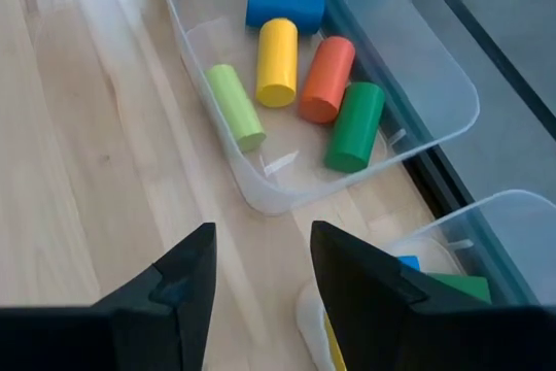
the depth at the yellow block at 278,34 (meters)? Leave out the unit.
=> 0.256
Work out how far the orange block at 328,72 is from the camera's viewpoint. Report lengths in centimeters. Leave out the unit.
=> 24.9
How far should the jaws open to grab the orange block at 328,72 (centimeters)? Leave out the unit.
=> 2.9
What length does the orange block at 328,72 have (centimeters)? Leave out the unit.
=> 6.8
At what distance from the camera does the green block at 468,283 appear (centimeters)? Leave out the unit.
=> 21.6
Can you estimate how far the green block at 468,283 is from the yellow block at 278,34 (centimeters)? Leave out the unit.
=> 22.0
